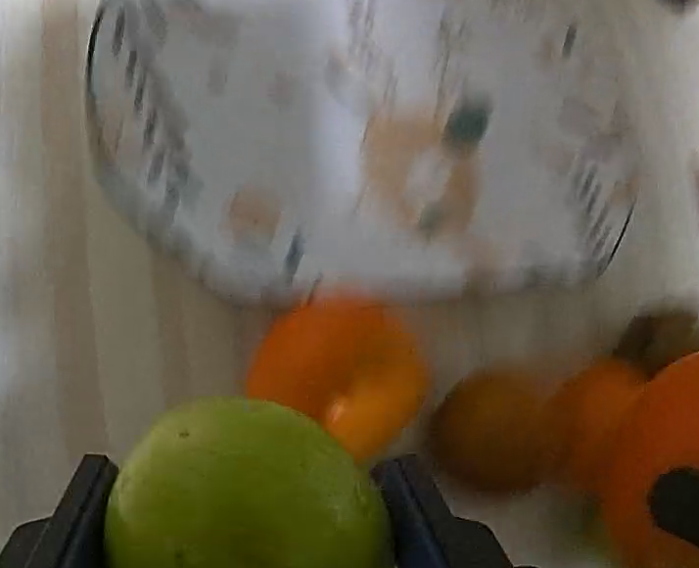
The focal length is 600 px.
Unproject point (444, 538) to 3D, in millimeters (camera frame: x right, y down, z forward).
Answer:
(16, 39, 88)

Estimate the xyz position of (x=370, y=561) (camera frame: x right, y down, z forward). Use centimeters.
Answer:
(0.5, 4.6, 9.4)

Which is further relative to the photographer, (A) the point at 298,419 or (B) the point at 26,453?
(B) the point at 26,453

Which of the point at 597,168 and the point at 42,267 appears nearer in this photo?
the point at 42,267

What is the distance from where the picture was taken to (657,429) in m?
0.16

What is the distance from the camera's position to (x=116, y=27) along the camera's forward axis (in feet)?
0.76

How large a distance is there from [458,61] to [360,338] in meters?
0.18

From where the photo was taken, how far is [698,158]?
41.5 centimetres

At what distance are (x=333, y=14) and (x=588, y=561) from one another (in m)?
0.32

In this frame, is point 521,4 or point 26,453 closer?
point 26,453

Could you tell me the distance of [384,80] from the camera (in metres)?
0.28

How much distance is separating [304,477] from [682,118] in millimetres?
455

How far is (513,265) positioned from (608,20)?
0.789ft

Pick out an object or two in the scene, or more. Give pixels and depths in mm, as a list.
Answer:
- green apple (250, 541): 84 mm
- brown fruit (489, 433): 239 mm

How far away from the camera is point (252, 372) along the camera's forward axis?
0.21 meters

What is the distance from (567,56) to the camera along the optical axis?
0.33 meters

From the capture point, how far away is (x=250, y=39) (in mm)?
246

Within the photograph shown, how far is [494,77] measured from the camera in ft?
1.02
